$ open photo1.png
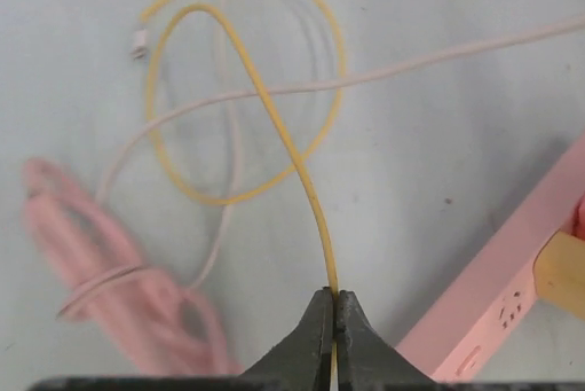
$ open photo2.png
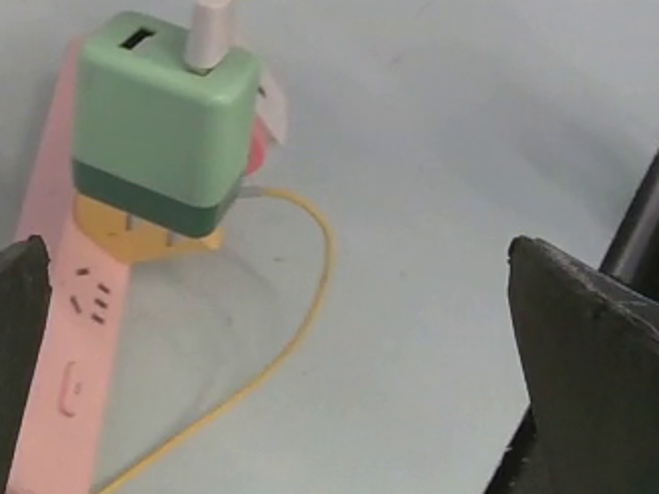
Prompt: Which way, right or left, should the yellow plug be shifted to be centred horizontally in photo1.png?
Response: Left

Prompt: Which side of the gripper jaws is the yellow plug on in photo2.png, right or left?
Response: Left

